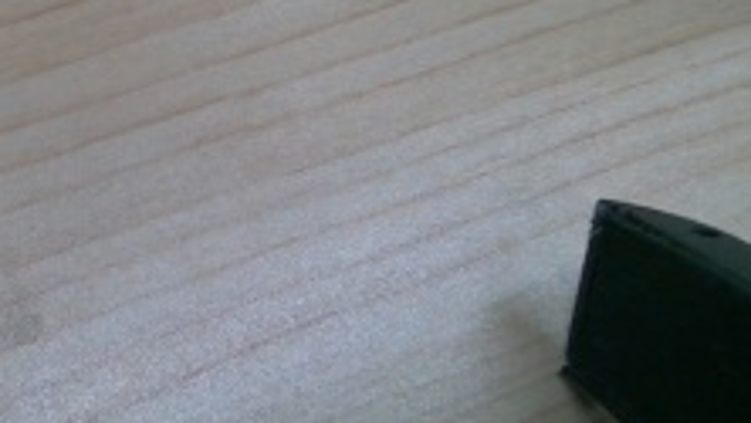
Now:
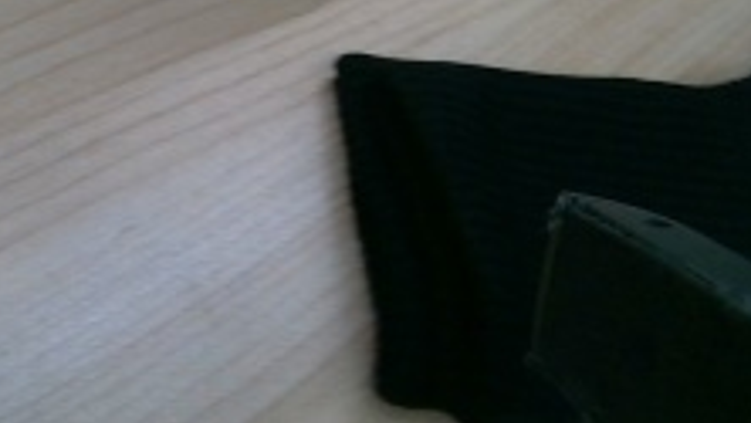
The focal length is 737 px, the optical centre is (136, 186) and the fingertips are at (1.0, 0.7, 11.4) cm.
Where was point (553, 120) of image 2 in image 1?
out of view
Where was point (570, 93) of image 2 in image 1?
out of view
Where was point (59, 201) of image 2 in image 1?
[545, 205]
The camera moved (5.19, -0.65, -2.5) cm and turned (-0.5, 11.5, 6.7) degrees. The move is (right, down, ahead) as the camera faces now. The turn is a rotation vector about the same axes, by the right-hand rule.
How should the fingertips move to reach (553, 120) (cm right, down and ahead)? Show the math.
Match in image 1: out of view, so can't triangulate
Depth ≈ 15.4 cm
Right of the camera = (x - centre x) * depth / focal length = (553 - 136) * 15.4 / 737 = 8.7 cm
Down from the camera = (y - centre y) * depth / focal length = (120 - 186) * 15.4 / 737 = -1.4 cm
From the fingertips = (right, down, depth) - fingertips = (8.7, -1.4, 15.4) - (1.0, 0.7, 11.4) = (7.7, -2.1, 4.0) cm
Between the fingers? no
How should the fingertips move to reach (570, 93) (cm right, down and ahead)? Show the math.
Match in image 1: out of view, so can't triangulate
Depth ≈ 15.8 cm
Right of the camera = (x - centre x) * depth / focal length = (570 - 136) * 15.8 / 737 = 9.3 cm
Down from the camera = (y - centre y) * depth / focal length = (93 - 186) * 15.8 / 737 = -2.0 cm
From the fingertips = (right, down, depth) - fingertips = (9.3, -2.0, 15.8) - (1.0, 0.7, 11.4) = (8.3, -2.7, 4.4) cm
Between the fingers? no
